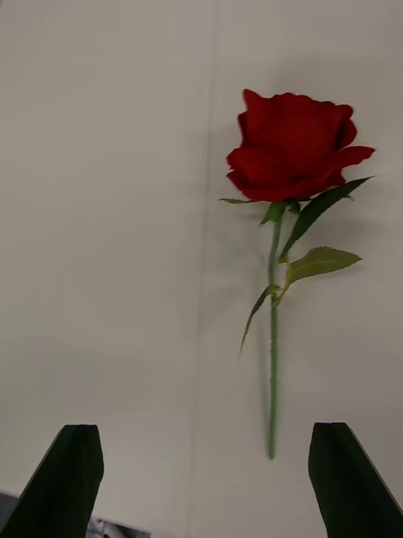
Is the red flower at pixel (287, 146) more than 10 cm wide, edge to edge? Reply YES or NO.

NO

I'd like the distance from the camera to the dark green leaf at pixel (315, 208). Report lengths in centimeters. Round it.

20

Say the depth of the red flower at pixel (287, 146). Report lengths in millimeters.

192

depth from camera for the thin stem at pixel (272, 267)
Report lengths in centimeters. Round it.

27

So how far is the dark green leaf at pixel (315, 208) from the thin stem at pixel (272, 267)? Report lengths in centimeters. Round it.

8

